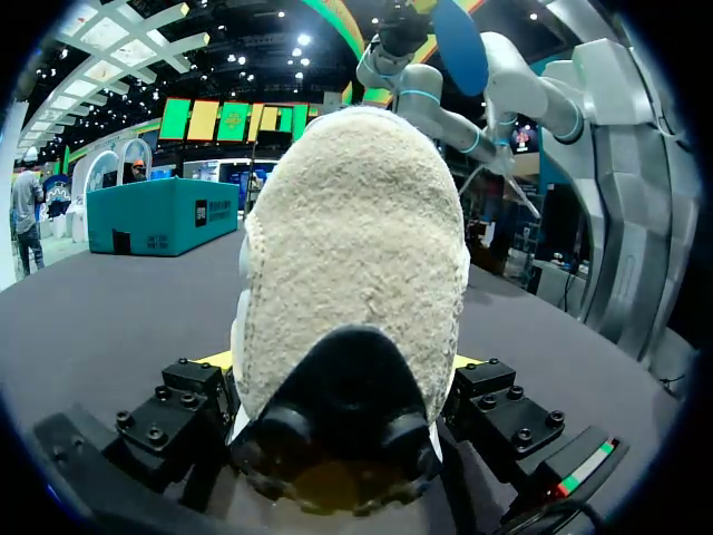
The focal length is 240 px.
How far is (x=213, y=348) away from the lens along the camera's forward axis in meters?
0.138

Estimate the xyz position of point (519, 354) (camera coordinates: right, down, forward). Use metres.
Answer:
(0.146, 0.075, 0.153)

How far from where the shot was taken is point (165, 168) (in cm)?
416.2

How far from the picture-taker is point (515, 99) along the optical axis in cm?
28.6

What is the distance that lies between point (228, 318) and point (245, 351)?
148 millimetres

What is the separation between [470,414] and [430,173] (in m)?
0.075

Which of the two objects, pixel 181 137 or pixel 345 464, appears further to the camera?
pixel 181 137

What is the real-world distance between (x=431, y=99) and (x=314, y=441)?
62.8 centimetres

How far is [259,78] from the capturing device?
3.986 m

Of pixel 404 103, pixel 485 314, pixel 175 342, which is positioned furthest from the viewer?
pixel 404 103

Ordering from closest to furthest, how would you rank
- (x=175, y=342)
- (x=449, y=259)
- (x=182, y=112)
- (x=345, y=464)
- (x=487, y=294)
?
(x=345, y=464), (x=449, y=259), (x=175, y=342), (x=487, y=294), (x=182, y=112)

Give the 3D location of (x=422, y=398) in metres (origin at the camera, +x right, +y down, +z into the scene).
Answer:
(0.019, 0.034, 0.052)

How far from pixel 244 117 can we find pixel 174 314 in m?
5.875

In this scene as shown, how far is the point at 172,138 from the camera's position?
3.965 meters

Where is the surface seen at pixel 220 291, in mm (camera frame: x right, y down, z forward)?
(-141, 27, 230)

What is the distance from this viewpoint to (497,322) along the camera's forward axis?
21.3 cm

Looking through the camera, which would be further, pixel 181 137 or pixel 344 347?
pixel 181 137

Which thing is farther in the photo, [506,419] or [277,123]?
[277,123]

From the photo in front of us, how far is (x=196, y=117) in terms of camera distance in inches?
157.26

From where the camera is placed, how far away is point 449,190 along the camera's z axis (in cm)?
6.3

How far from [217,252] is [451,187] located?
1.399 feet

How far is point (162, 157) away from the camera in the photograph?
4033 mm

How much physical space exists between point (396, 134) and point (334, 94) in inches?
234.78
